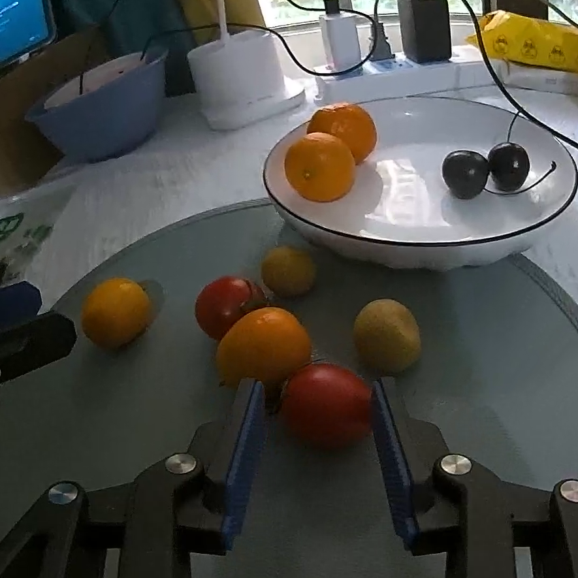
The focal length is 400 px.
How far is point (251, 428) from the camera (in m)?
0.094
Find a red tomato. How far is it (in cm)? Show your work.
Position in the image: (325, 404)
Endpoints: (325, 362), (325, 449)
Size in pixels = 449 − 362 = 87 px
Actual size ≈ 2.9 cm
Depth = focal length × actual size / size in pixels = 400 × 2.9 / 87 = 13.3 cm
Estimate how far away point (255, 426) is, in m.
0.097
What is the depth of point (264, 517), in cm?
12.1
